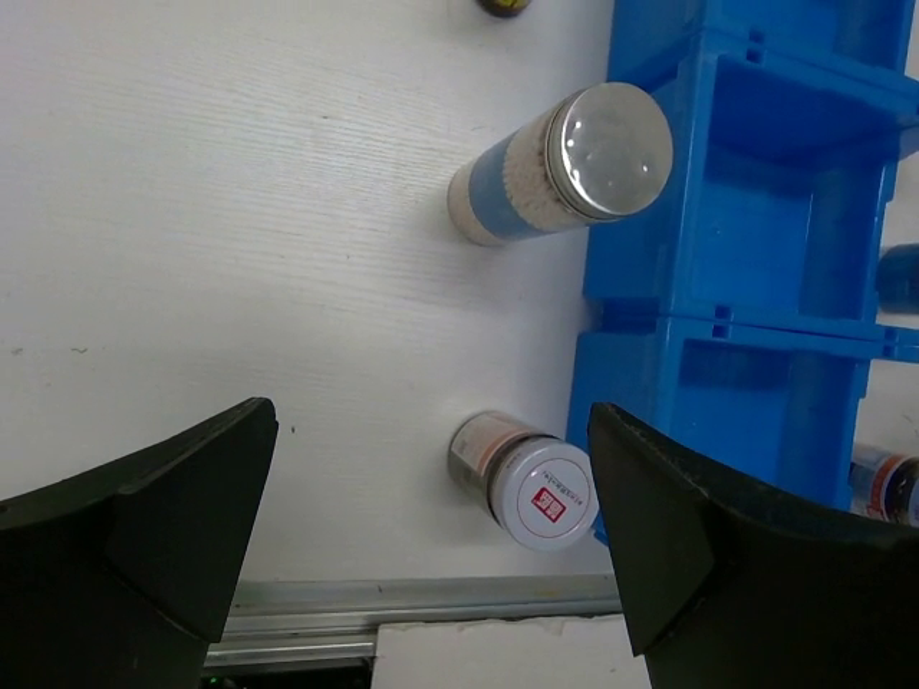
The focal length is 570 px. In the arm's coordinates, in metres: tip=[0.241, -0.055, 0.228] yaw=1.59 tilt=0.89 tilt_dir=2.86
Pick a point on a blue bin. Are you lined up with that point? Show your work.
Blue bin: pixel (761, 233)
Where the gripper would land if lowered vertically: (323, 360)
Offset right in the picture ≈ 0.344 m
Offset up in the picture ≈ 0.095 m
Picture right, in the arm's axes = (cos(yaw), sin(yaw)) = (cos(1.59), sin(1.59)) = (-0.019, 1.000)
Picture up, in the arm's axes = (-sin(yaw), cos(yaw)) = (-1.000, -0.019)
Move = offset right × picture right + offset up × picture up = 0.344 × (-0.019, 1.000) + 0.095 × (-1.000, -0.019) = (-0.102, 0.342) m
Target = tip + move = (0.241, -0.055) + (-0.102, 0.342) = (0.139, 0.287) m
Length of the move = √((-0.102)² + 0.342²) = 0.357 m
Lined up (within 0.02 m)? 0.357 ≥ 0.02, so no
